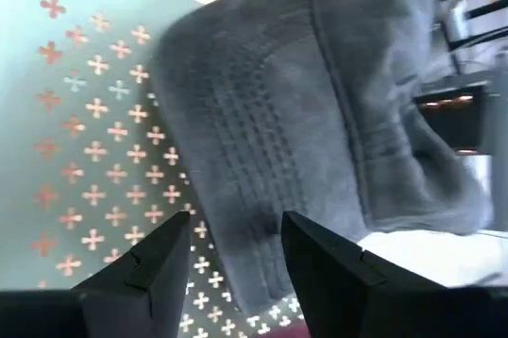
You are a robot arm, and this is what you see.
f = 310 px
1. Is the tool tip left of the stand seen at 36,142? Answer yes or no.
No.
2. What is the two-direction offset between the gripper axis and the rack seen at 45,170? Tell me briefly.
0.065 metres left and 0.021 metres up.
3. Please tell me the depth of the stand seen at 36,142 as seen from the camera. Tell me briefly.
Looks like 0.097 metres.
